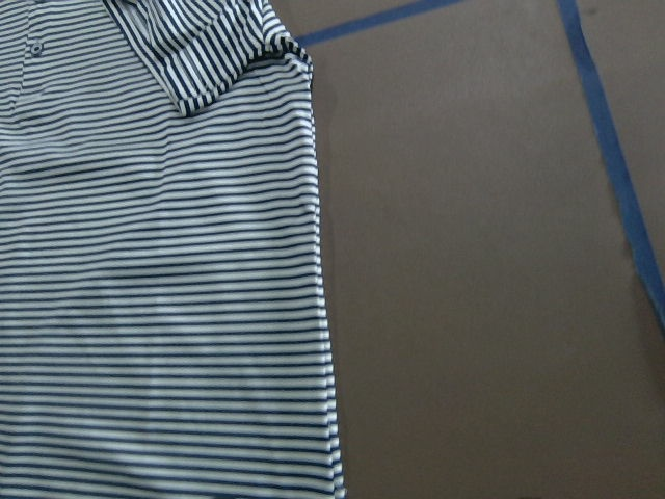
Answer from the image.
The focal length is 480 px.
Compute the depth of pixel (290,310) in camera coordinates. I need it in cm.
27.9 cm.
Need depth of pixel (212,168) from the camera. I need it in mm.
317 mm.
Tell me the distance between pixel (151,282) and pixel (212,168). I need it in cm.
8.3 cm.
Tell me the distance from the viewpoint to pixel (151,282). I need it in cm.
30.9 cm.
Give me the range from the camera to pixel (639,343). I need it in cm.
22.8 cm.
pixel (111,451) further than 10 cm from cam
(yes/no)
Yes.
